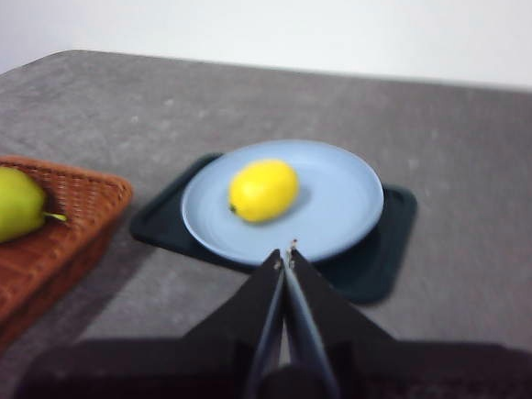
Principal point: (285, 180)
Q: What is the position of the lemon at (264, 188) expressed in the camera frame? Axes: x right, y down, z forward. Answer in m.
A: (-0.019, 0.007, 0.380)
